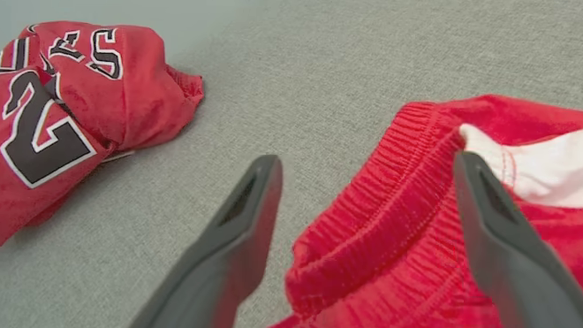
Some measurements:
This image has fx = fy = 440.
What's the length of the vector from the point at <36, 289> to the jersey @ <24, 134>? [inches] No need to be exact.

It comes to 4 inches.

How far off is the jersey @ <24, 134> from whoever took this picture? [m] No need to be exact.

That's 0.29 metres.

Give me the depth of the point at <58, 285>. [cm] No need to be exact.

27 centimetres, roughly.

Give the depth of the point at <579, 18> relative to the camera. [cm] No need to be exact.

Approximately 23 centimetres.

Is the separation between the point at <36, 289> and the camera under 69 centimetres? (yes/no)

yes

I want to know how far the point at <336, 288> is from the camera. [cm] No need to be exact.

13 centimetres.

